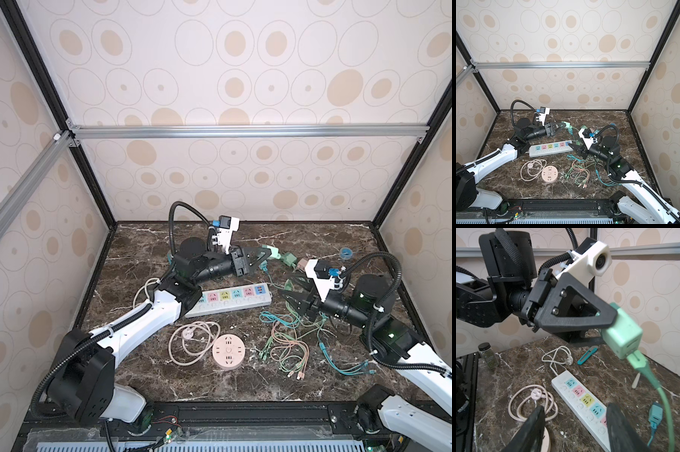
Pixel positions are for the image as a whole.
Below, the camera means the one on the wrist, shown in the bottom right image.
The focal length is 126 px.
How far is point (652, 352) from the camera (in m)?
0.625
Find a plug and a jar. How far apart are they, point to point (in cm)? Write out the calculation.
Plug: pixel (622, 333), depth ~ 11.4 cm
Jar: pixel (488, 355), depth ~ 53.5 cm
Offset in the image plane ~ 42.2 cm
Depth offset = 53.5 - 11.4 = 42.1 cm
Straight-line distance = sqrt(offset in the image plane**2 + depth offset**2) = sqrt(42.2**2 + 42.1**2) = 59.6 cm
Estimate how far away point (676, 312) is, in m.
0.498
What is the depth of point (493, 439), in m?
0.346
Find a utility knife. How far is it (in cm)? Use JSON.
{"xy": [588, 355], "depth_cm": 61.5}
